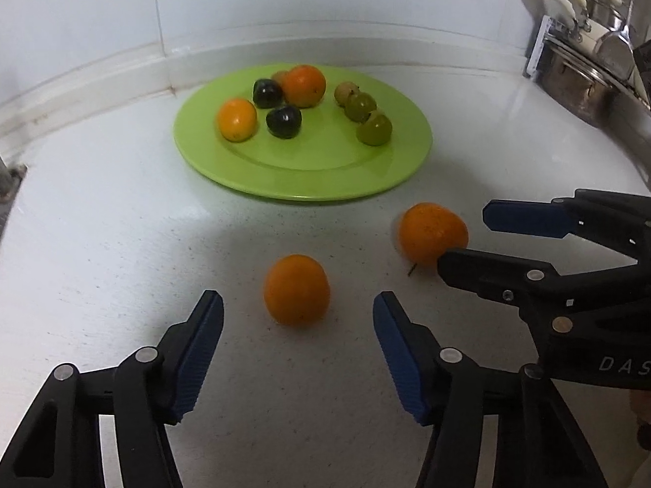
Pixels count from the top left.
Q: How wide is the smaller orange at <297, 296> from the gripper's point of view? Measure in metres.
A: My estimate is 0.030 m.
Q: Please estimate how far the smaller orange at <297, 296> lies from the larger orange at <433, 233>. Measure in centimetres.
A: Best guess: 7.6 cm.
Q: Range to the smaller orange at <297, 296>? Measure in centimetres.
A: It's about 12.7 cm away.
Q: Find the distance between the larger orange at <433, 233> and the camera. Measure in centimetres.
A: The larger orange at <433, 233> sits about 14.5 cm away.
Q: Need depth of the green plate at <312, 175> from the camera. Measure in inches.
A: It's roughly 7.9 in from the lens.
